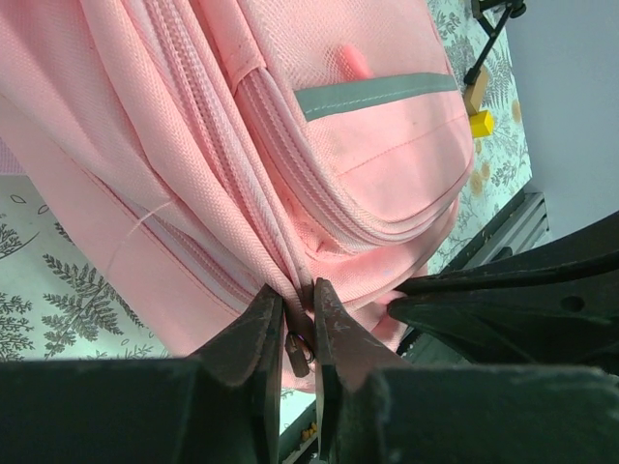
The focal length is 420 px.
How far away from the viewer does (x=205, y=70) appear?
10.7 centimetres

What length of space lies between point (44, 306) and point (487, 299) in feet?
0.73

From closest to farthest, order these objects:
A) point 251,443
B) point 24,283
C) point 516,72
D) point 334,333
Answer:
point 251,443
point 334,333
point 24,283
point 516,72

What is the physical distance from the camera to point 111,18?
0.10 m

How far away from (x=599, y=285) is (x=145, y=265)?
18.0cm

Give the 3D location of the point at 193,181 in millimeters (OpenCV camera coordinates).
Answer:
(-30, -13, 109)

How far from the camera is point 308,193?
130 millimetres

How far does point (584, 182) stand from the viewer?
742mm

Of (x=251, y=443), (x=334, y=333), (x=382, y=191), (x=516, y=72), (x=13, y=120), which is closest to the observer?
(x=251, y=443)

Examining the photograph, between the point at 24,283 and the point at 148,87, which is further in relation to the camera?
the point at 24,283

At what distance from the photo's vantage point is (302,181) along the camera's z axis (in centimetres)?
12.7

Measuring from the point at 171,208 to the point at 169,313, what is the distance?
63 millimetres

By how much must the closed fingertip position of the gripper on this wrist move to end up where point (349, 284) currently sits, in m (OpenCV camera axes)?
(0.019, 0.000, 0.010)

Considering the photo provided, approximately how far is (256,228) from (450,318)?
0.12m

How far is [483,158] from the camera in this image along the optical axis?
0.61 meters

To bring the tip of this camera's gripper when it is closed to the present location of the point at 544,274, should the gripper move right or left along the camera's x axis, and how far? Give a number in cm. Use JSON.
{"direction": "right", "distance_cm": 10.9}

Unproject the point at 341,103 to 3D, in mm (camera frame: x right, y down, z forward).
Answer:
(13, -50, 163)

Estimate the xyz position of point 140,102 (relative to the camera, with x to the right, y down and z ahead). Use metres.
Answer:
(-0.042, -0.032, 0.104)

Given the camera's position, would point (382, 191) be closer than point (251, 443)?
No

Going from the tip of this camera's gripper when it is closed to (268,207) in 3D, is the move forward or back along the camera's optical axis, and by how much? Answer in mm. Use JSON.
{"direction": "back", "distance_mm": 32}

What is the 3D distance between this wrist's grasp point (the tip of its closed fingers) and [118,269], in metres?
0.07

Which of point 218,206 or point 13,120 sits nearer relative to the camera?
point 218,206

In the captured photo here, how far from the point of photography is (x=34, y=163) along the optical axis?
0.475ft

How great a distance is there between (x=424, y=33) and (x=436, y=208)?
0.10 metres

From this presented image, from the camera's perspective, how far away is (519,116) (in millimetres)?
725

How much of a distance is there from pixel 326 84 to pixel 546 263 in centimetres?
12.6

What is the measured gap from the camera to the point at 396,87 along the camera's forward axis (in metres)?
0.19
